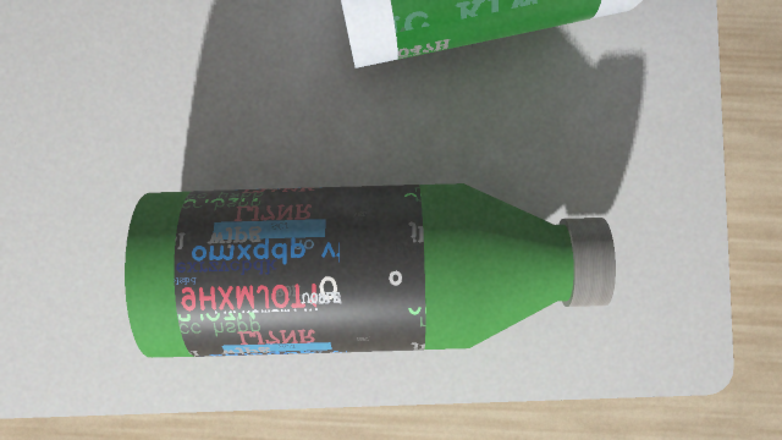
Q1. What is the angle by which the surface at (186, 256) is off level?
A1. approximately 12 degrees

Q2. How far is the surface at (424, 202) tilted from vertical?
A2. approximately 41 degrees

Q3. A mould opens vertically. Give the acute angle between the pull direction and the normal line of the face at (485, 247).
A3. approximately 29 degrees

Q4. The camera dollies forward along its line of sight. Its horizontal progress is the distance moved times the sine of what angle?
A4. approximately 2 degrees

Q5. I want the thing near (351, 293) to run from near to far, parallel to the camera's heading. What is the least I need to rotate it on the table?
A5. approximately 87 degrees

